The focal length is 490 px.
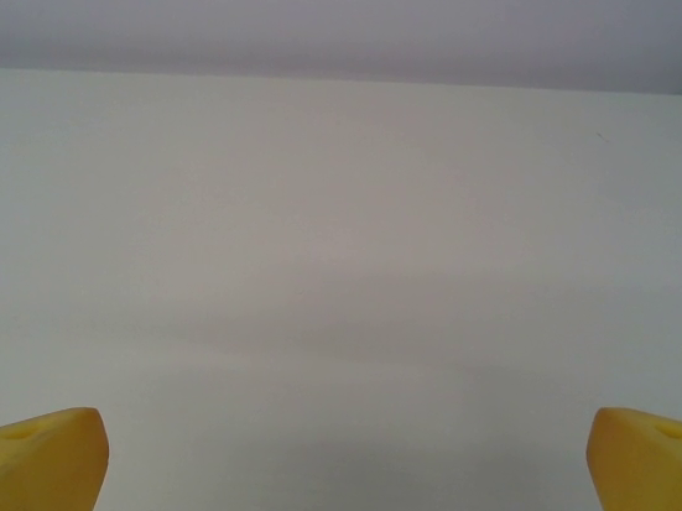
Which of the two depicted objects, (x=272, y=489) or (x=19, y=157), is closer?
(x=272, y=489)

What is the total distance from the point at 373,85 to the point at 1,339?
0.32m

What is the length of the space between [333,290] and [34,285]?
6.07 inches

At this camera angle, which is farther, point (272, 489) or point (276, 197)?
point (276, 197)

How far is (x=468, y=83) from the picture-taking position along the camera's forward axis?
469 mm

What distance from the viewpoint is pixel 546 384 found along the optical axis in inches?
8.12

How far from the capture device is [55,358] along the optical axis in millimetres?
218

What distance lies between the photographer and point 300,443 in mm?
188

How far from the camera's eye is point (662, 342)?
22.1cm

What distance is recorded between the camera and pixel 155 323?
0.23 m

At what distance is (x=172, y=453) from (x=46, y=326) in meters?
0.10

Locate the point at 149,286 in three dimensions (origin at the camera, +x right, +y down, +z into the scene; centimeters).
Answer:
(-9.8, 1.6, 24.8)

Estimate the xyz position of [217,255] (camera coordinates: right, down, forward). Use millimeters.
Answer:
(-67, 0, 264)

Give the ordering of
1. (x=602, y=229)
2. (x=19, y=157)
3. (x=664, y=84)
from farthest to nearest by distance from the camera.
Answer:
(x=664, y=84) > (x=19, y=157) > (x=602, y=229)

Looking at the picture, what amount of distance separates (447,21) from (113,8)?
1.024ft

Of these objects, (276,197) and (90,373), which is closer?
(90,373)

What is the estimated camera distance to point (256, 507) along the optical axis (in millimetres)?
172

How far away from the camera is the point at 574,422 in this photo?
19.4cm

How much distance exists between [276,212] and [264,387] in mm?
118

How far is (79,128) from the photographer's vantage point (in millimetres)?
364

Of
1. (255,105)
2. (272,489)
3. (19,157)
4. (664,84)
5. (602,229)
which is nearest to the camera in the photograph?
(272,489)

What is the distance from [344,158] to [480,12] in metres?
0.22

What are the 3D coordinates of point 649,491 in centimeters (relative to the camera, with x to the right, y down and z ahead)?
(5.0, 3.8, 7.7)
